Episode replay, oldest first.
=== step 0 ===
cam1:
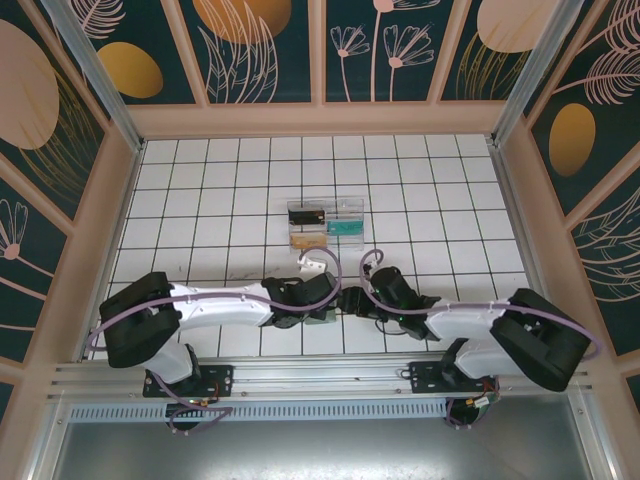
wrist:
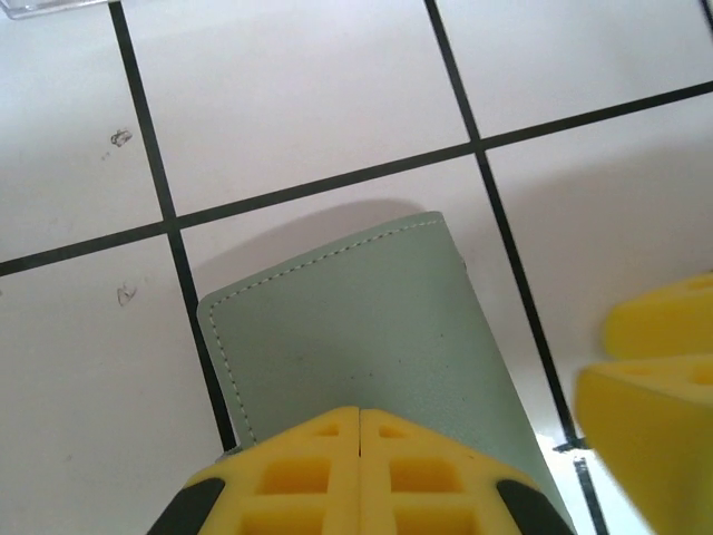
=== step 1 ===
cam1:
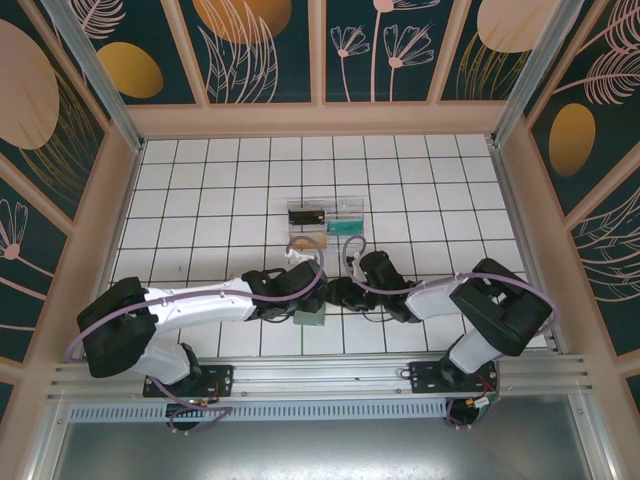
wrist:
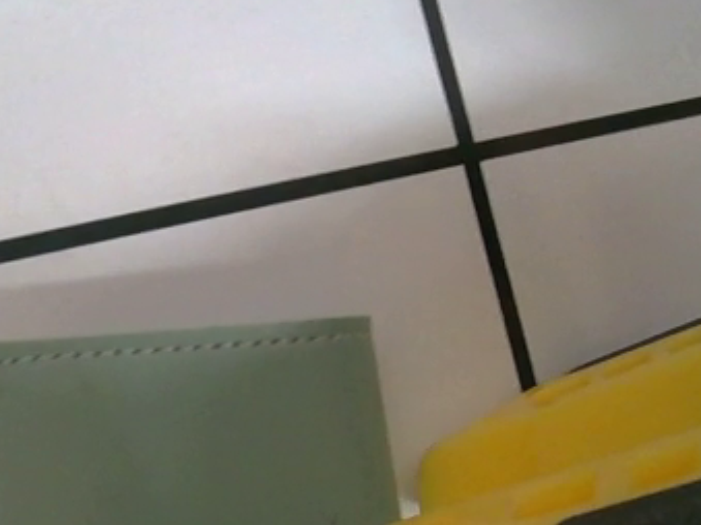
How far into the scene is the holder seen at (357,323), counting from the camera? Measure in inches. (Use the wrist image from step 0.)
4.5 inches
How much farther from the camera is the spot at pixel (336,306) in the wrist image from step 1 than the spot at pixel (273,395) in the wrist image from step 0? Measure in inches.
1.9 inches
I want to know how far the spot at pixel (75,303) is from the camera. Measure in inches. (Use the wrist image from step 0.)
5.0 inches
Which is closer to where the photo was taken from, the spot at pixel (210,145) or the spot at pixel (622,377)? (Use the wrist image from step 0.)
the spot at pixel (622,377)
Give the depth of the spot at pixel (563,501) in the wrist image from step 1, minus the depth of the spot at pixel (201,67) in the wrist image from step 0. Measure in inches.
-1.4 inches
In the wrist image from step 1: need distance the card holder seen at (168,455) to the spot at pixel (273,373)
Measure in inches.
0.9 inches
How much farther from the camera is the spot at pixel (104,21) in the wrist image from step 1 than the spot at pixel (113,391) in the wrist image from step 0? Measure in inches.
1.0 inches
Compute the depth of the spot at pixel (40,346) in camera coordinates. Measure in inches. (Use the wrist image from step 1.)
4.7 inches
